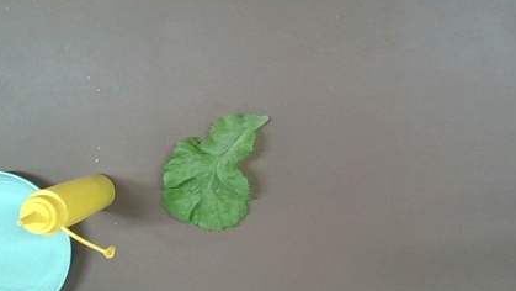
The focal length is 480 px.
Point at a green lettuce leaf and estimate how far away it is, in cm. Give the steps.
Location: (206, 186)
Endpoints: (198, 225), (222, 117)
Apparent size = √((222 − 198)² + (225 − 117)²) = 111 px
Physical size ≈ 14.0 cm
Distance = focal length × physical size ÷ apparent size = 480 × 14.0 ÷ 111 = 60.5 cm
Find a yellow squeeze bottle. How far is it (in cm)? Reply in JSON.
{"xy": [58, 207], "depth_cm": 47.7}
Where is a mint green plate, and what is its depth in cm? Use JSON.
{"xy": [0, 270], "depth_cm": 63.5}
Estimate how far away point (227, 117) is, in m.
0.60
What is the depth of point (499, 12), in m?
0.57
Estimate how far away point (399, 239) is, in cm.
60.6
